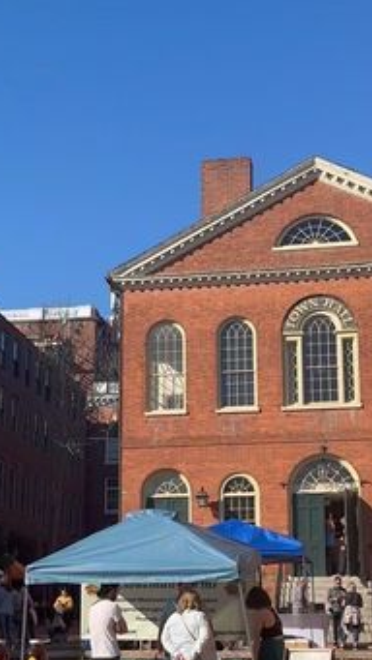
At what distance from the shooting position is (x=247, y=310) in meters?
29.8

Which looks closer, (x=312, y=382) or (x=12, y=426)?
(x=312, y=382)

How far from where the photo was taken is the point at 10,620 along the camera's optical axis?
21.9 m

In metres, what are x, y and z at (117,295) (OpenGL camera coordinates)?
(-2.05, 1.03, -31.18)

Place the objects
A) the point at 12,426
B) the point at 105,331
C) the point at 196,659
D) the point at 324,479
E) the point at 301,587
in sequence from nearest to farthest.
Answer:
the point at 196,659, the point at 301,587, the point at 324,479, the point at 12,426, the point at 105,331

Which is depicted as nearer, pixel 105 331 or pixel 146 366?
pixel 146 366

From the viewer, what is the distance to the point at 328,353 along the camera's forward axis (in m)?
29.1

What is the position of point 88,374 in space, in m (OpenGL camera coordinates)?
(-6.03, -2.76, -63.98)

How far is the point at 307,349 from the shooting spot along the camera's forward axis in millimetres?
29285

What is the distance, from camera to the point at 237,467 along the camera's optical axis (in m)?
28.6

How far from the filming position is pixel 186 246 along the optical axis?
30.5m

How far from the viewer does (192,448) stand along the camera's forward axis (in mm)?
28970

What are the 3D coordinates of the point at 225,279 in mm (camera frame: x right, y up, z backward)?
(1142, 1432, -30024)

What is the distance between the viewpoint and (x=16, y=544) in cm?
4506

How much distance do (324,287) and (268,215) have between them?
278cm

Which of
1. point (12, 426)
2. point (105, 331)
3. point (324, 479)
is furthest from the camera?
point (105, 331)

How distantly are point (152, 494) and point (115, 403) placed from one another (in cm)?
3443

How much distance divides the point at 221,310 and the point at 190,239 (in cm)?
232

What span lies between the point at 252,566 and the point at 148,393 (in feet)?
55.3

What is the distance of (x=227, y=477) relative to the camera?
2860 centimetres

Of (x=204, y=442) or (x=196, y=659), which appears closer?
(x=196, y=659)

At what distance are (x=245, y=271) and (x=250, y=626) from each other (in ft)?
62.7

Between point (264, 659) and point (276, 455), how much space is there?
16898 millimetres
